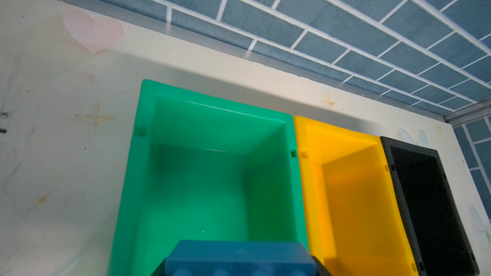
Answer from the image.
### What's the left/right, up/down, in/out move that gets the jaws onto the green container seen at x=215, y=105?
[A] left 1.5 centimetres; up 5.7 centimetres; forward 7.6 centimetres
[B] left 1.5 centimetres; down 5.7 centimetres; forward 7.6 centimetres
A

